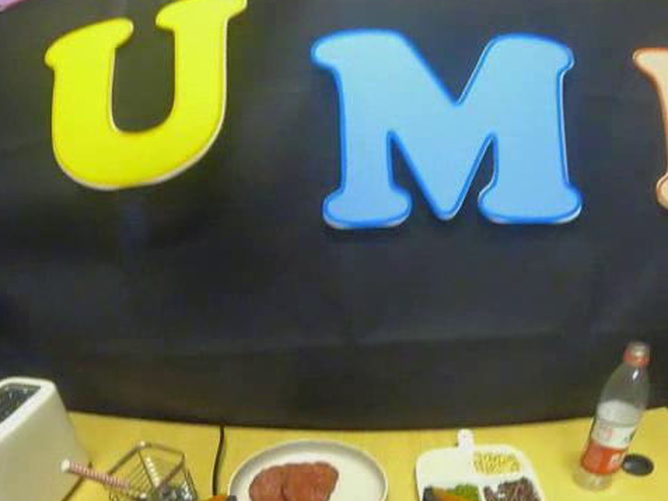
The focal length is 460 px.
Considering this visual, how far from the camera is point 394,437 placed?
24.82 inches

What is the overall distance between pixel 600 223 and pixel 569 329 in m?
0.181

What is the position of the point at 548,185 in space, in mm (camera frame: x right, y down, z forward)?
(285, -108, 553)

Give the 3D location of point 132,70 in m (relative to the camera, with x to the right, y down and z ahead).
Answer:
(-0.283, -0.306, 0.558)

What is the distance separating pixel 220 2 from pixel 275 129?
23.9 centimetres

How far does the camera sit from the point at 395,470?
548 millimetres

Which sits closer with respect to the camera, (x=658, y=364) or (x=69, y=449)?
(x=69, y=449)

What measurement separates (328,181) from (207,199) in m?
0.163

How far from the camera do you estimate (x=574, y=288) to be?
57.5 centimetres

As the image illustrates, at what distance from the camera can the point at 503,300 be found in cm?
58.8

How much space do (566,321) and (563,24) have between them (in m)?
0.496

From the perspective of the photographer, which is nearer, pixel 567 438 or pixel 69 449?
pixel 69 449

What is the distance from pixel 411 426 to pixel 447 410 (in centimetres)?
6.4

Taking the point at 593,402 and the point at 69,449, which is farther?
the point at 593,402

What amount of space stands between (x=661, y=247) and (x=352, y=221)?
0.466 metres

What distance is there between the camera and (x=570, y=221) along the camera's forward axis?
1.830ft

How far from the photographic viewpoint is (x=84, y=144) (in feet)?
1.886

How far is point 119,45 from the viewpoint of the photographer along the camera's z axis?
54.5 cm

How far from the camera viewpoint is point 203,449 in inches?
23.52

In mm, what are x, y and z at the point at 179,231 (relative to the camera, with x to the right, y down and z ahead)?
(-212, -34, 598)

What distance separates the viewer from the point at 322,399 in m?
0.641
